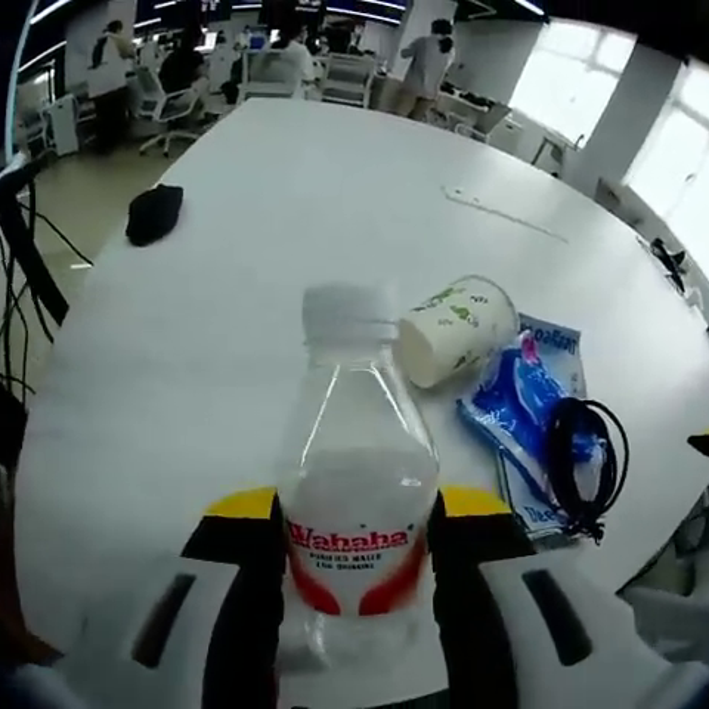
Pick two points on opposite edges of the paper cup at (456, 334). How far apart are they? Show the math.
Real size ≈ 5.5 cm
Edges: (431, 297), (475, 363)
Apparent size = sqrt((475 - 431)^2 + (363 - 297)^2) = 79 px
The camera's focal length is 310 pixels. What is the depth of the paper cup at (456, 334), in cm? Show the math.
Depth = focal length * real size / apparent size = 310 * 5.5 / 79 = 21.6 cm
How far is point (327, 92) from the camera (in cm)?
211.1
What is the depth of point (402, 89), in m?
2.087
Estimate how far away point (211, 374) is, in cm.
20.0
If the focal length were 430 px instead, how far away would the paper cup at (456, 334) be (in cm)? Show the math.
Depth = focal length * real size / apparent size = 430 * 5.5 / 79 = 29.9 cm
